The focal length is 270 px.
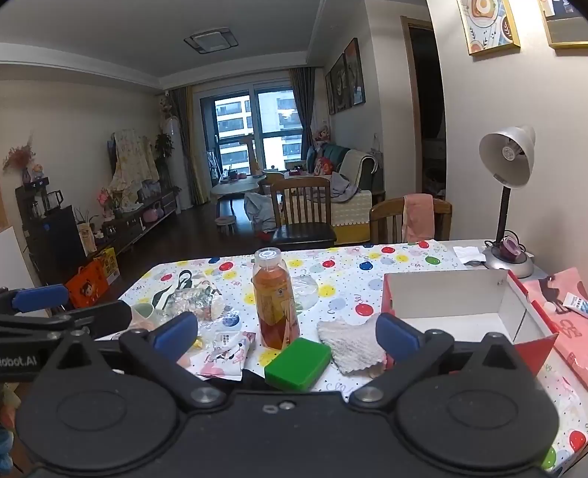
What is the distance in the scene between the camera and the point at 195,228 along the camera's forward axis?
12.330 ft

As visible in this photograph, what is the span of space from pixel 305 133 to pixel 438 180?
100.49 inches

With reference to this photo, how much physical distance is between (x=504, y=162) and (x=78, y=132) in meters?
3.753

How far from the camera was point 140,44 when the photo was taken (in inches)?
93.53

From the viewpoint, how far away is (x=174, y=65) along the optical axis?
3533mm

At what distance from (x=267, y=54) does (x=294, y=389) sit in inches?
189.39

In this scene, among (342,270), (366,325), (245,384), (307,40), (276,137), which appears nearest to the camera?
(245,384)

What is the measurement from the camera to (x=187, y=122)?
453.0 centimetres

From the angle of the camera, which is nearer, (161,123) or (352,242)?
(352,242)

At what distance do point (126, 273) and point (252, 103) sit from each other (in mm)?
3732

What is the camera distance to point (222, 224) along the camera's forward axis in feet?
11.128

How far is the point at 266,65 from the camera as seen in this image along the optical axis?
394.3 cm

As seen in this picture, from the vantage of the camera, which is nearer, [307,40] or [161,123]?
[307,40]

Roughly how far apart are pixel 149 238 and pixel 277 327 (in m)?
3.692

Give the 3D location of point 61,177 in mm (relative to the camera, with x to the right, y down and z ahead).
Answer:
(-2473, -686, 2146)

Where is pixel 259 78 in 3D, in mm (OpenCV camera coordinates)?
(-610, -2939, 4461)

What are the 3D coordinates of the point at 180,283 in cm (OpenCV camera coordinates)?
(-29.5, 11.5, 67.9)

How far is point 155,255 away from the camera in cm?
298.6

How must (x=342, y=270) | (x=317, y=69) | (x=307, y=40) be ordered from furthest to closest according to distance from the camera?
(x=317, y=69)
(x=307, y=40)
(x=342, y=270)

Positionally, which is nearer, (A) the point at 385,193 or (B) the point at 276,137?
(A) the point at 385,193

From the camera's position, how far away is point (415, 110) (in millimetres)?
2024

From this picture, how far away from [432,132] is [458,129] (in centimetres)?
380.9

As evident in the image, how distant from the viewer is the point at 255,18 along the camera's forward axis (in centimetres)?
241.8
